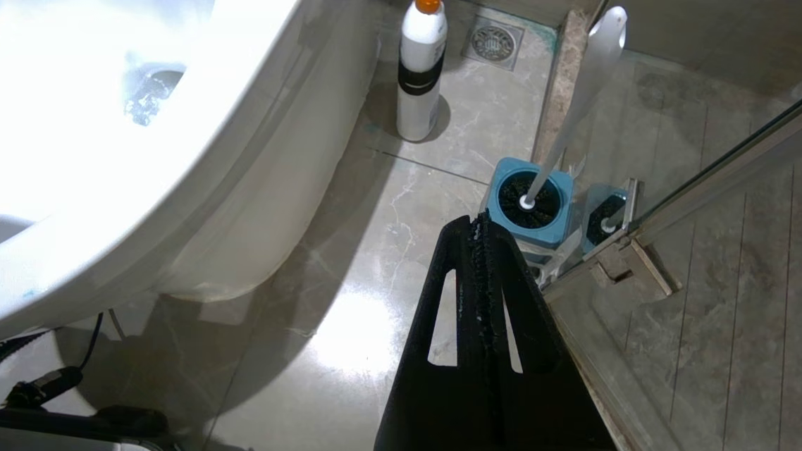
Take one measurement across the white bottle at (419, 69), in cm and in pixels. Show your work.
True span ≈ 5.5 cm
Opposite edges: (399, 67), (440, 71)
Span in the image = √((440 - 399)² + (71 - 67)²) = 41 px
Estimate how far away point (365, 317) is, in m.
0.677
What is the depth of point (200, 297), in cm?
63.9
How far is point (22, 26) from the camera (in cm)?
44.6
